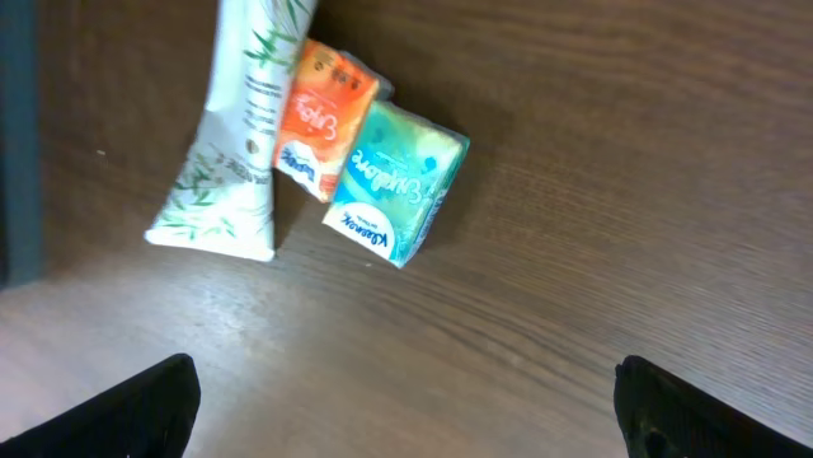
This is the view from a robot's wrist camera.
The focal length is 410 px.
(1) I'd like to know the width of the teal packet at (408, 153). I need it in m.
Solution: A grasp on the teal packet at (408, 153) requires a jaw opening of about 0.053 m.
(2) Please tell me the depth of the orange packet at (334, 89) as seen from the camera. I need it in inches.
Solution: The distance between the lens and the orange packet at (334, 89) is 8.5 in.
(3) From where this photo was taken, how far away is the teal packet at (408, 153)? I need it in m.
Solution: The depth of the teal packet at (408, 153) is 0.204 m.
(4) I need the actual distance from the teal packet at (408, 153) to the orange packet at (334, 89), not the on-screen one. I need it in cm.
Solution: The distance of the teal packet at (408, 153) from the orange packet at (334, 89) is about 5.4 cm.
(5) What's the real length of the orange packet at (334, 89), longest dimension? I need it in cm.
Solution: Judging from the image, the orange packet at (334, 89) is about 7.3 cm long.
